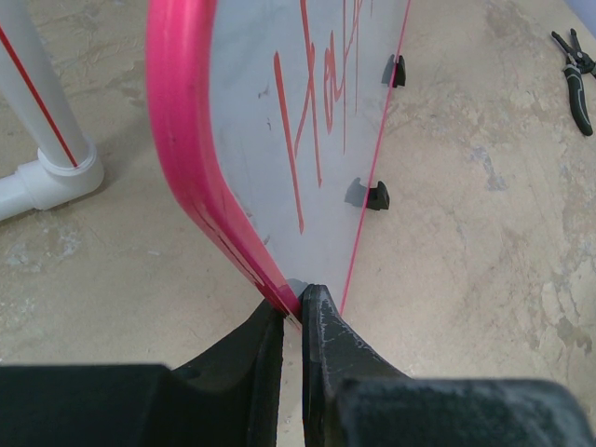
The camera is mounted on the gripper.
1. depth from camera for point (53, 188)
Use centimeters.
27.9 cm.
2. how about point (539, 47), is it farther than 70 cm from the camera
No.
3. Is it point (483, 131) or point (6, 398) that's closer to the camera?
Point (6, 398).
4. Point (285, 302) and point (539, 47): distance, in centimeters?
58.9 cm.
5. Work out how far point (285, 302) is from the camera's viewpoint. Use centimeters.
11.2 cm.
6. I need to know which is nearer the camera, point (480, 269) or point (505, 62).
Point (480, 269).
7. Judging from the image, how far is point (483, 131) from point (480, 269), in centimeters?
16.5 cm.
